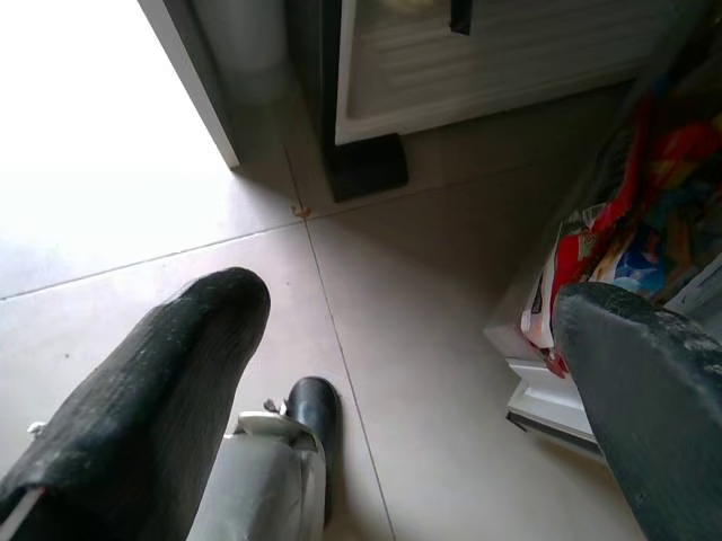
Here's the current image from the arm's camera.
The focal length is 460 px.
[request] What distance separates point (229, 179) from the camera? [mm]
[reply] 671
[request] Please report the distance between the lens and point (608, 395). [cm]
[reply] 8.4
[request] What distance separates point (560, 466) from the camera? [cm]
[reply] 63.9
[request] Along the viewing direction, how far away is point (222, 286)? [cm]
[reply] 8.6
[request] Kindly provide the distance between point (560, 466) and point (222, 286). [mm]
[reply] 690
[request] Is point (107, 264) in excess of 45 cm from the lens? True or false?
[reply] True
